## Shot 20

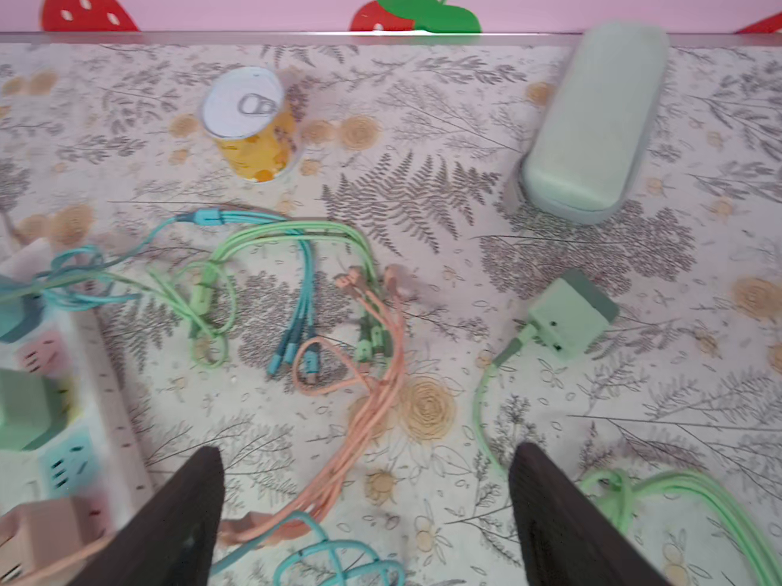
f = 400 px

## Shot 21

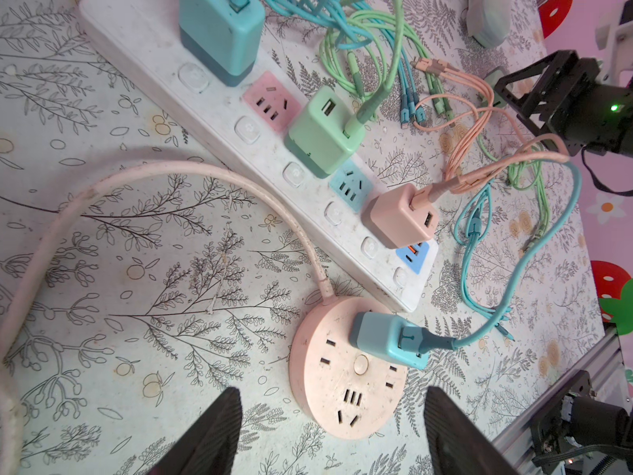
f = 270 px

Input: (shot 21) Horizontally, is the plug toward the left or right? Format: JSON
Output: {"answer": "left"}
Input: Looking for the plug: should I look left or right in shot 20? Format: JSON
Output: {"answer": "right"}
